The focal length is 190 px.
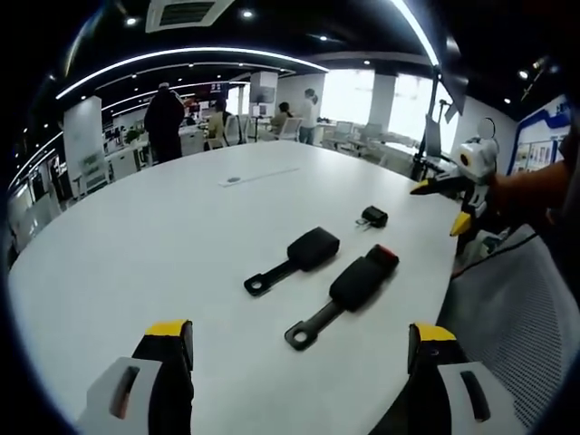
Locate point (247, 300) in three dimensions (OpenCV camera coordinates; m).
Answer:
(-0.066, 0.088, 0.231)

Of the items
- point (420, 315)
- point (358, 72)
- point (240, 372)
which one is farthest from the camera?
point (358, 72)

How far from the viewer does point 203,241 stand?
12.28 inches

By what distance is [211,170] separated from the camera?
60.0cm

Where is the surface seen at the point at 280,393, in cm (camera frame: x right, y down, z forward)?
(-1.9, 16.1, 14.1)

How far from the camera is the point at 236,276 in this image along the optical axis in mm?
260

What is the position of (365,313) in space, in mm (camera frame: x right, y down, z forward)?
(87, 107, 227)

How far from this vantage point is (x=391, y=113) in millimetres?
3338

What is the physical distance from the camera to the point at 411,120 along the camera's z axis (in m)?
3.102

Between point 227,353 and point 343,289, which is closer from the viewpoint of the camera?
point 227,353

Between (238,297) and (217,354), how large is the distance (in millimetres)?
83

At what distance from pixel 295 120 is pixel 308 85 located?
2.761 m

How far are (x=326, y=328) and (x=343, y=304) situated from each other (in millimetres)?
37

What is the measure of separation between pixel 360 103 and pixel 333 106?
30.08 inches

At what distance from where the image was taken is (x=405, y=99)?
118.16 inches

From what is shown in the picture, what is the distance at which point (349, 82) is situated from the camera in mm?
3599

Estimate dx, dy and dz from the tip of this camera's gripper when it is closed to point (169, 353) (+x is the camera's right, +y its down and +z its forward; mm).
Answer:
(-62, -4, -57)

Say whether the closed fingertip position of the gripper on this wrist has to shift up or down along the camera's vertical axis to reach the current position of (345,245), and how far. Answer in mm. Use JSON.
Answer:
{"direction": "up", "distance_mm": 35}

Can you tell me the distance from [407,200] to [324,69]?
17.780 ft

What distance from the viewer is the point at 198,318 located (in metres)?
0.198

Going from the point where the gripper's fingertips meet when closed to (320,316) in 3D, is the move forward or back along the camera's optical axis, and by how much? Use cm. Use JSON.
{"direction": "forward", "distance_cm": 9.9}

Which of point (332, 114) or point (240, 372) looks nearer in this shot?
point (240, 372)

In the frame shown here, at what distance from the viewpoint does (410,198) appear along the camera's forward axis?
0.562 m

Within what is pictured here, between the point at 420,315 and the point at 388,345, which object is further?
the point at 420,315

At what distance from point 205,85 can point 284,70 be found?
2548 mm

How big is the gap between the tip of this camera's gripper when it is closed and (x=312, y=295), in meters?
0.134

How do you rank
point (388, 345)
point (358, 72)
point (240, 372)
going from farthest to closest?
1. point (358, 72)
2. point (388, 345)
3. point (240, 372)
